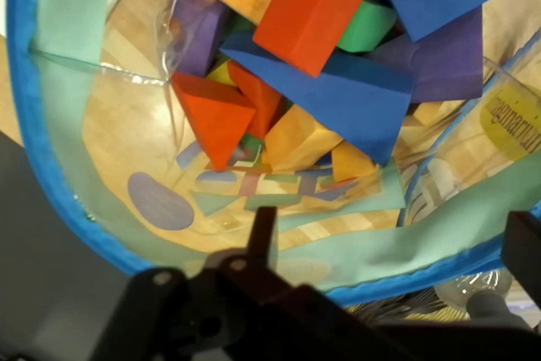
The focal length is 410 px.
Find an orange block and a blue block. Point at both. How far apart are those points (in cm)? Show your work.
Orange block: pixel (296, 139), depth ≈ 35.3 cm
Blue block: pixel (338, 105), depth ≈ 31.1 cm
Offset in the image plane ≈ 4.0 cm
Depth offset = 35.3 - 31.1 = 4.2 cm
Distance = sqrt(offset in the image plane^2 + depth offset^2) = sqrt(4.0^2 + 4.2^2) = 5.8 cm
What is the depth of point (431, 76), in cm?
31.9
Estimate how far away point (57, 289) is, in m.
2.01
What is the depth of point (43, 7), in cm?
20.2
